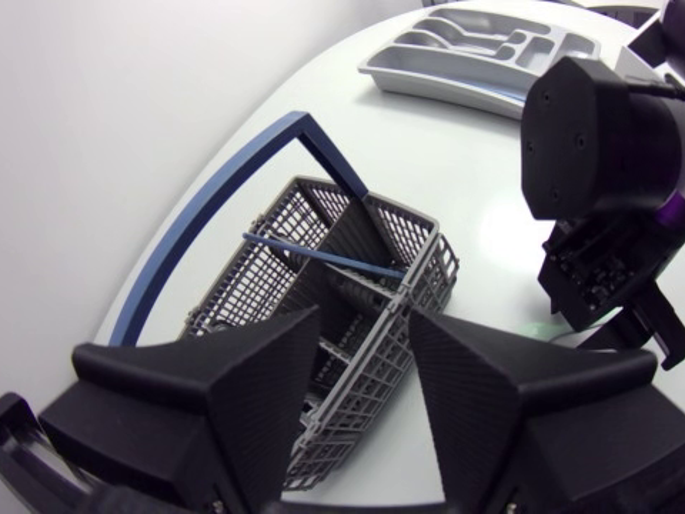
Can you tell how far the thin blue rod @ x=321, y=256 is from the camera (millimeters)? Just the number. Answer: 233
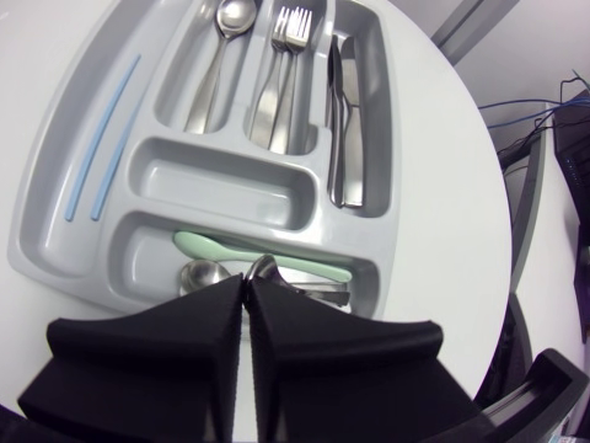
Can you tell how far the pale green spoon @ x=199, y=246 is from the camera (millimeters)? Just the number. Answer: 187
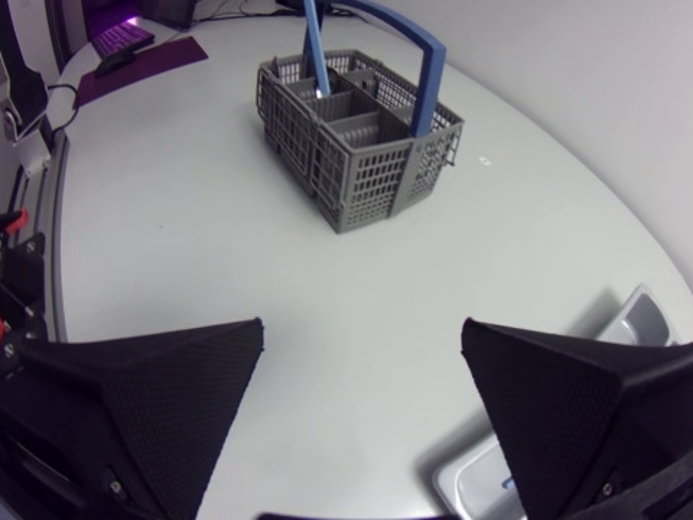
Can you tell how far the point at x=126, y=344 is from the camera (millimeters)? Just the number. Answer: 54
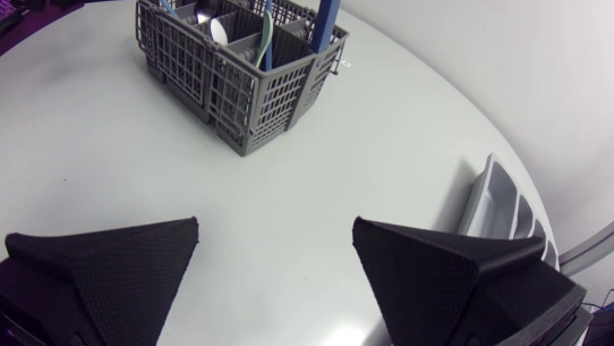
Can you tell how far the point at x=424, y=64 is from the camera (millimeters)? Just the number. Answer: 576
